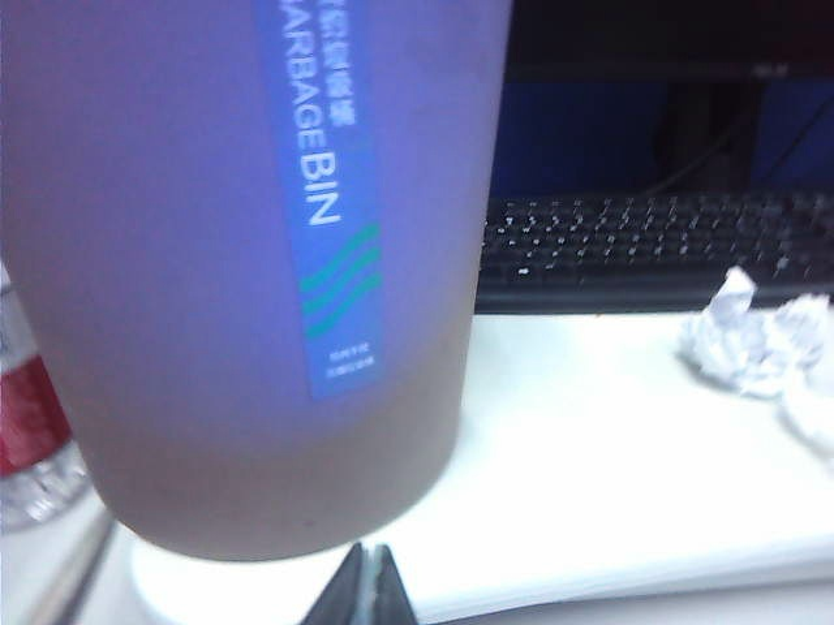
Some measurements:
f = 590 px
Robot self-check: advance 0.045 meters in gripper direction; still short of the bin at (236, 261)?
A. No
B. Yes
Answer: B
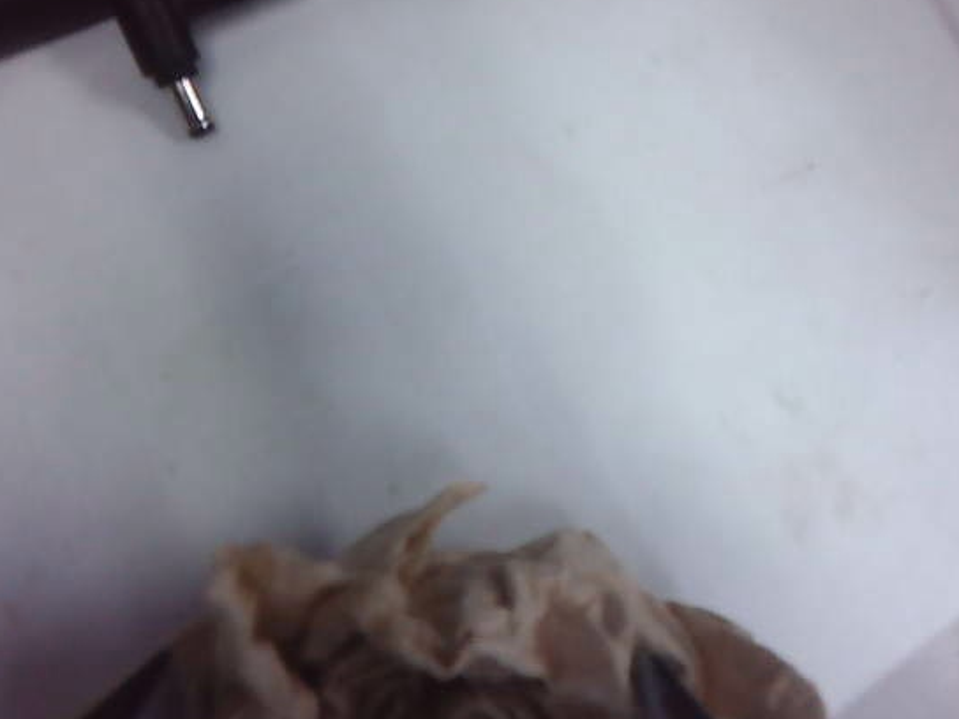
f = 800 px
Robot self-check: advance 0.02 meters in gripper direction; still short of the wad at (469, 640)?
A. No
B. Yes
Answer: A
